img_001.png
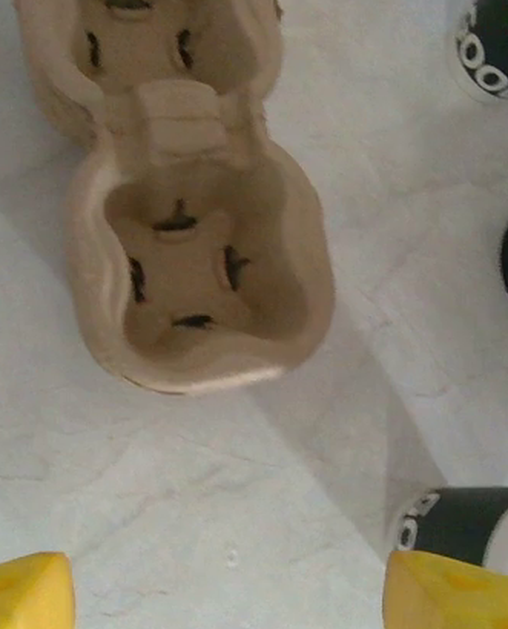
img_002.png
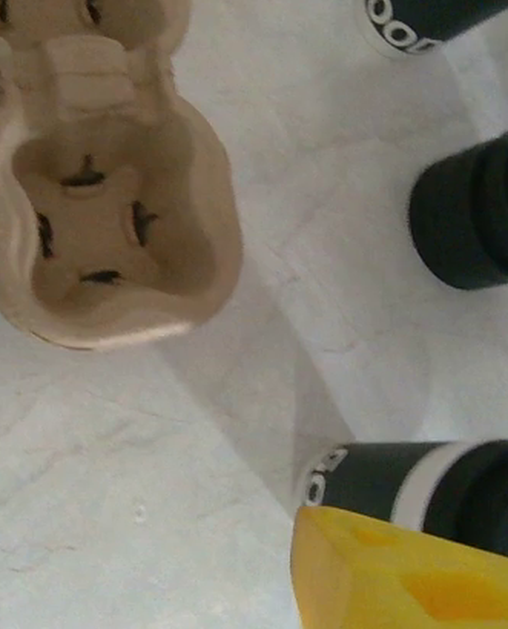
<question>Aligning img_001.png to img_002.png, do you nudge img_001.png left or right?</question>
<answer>left</answer>
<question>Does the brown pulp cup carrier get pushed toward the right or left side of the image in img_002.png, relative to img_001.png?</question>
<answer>left</answer>
